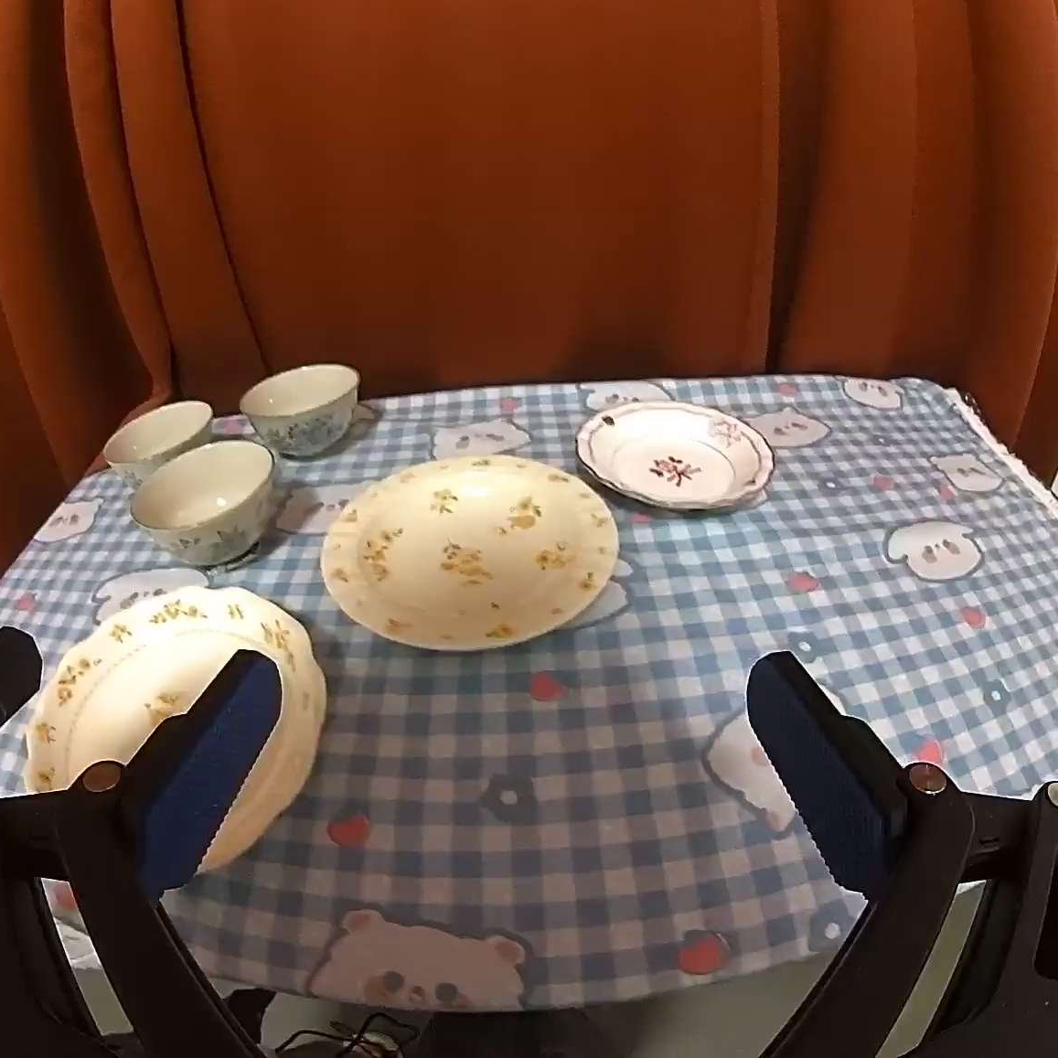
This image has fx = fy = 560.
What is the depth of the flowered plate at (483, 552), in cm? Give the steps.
Real size ≈ 20.3 cm
Opposite edges: (322, 565), (616, 542)
Size in the image = √((616 - 322)² + (565 - 542)²) = 295 px
Distance = focal length × real size / size in the image = 560 × 20.3 / 295 = 38.5 cm
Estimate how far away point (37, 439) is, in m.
0.56
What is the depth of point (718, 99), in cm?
44.4
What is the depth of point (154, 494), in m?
0.40
